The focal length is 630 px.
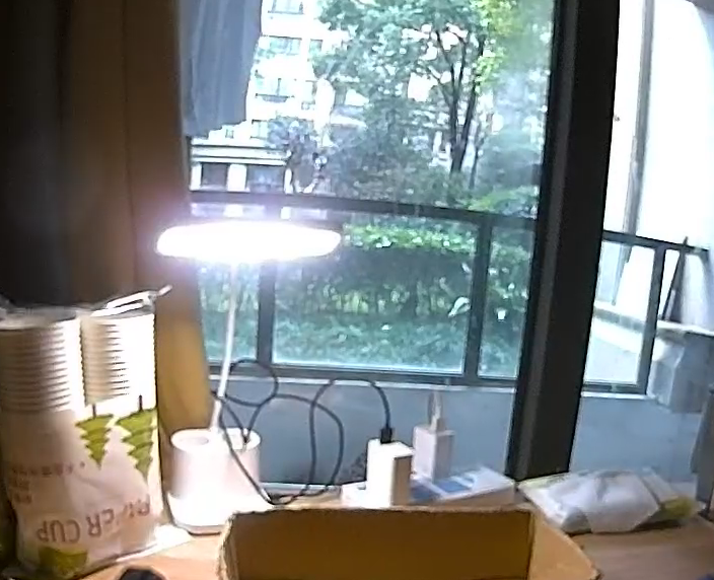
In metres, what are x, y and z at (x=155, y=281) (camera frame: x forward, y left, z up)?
(0.606, 0.202, 0.014)

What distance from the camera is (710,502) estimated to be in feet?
2.02

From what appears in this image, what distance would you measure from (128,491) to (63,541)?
71 mm

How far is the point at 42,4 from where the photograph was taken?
0.51 meters

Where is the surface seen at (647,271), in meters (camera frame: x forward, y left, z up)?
(2.321, -1.160, 0.107)

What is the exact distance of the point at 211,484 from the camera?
58.4 cm

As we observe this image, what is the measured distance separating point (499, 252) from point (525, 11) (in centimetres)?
34.7

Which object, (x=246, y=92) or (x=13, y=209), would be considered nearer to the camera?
(x=13, y=209)

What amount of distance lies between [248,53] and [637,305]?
2.06 metres

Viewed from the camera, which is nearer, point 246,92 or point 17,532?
point 17,532

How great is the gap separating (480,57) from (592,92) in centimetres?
15.5

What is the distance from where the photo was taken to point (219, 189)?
30.23 inches

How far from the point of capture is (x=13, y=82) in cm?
52.5

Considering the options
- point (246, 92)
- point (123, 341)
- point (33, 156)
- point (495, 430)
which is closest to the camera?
point (123, 341)

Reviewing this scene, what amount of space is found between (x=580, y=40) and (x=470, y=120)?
185 millimetres

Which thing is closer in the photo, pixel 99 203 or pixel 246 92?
pixel 99 203

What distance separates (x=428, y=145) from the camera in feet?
2.61

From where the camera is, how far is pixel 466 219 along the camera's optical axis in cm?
81.1

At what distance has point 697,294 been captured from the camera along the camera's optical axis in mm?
2191

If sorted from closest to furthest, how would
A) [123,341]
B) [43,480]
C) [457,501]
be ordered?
[43,480] → [123,341] → [457,501]

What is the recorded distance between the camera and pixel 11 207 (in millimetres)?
543

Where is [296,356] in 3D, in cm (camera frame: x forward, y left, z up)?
(80.1, 7.8, -8.5)

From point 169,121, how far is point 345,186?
0.884 feet
